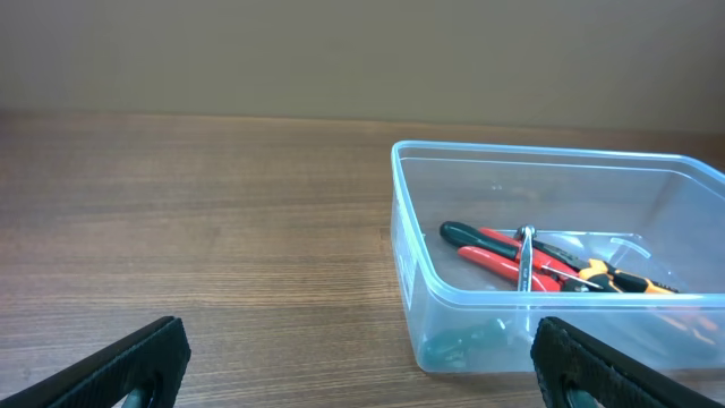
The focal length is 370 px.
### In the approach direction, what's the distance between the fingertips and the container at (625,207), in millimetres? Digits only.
281

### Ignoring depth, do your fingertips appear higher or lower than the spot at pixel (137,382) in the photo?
higher

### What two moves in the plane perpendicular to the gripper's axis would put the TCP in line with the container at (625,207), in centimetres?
right 28.2, then down 10.3

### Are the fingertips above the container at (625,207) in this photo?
no

